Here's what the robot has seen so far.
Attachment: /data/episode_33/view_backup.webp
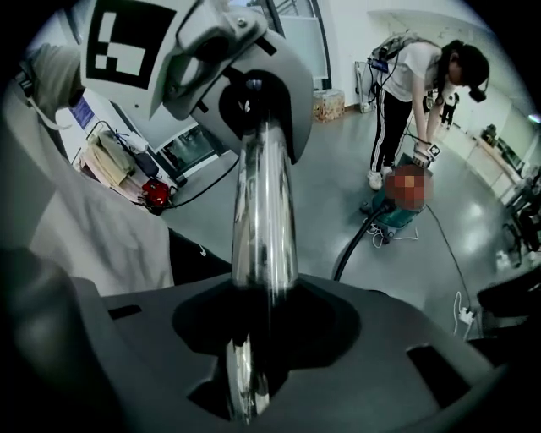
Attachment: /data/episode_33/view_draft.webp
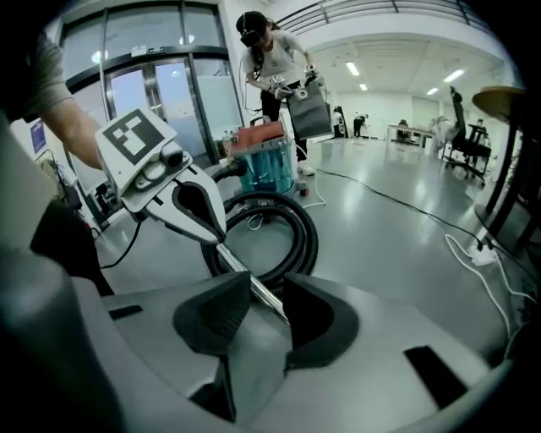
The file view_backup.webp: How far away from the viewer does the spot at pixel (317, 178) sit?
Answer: 1.25 meters.
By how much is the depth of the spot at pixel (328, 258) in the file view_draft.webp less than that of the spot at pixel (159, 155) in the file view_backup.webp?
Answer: 1.33 meters.
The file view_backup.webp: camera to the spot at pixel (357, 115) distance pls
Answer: 1.93 meters.
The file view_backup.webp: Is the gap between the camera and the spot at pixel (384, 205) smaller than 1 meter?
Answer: Yes.
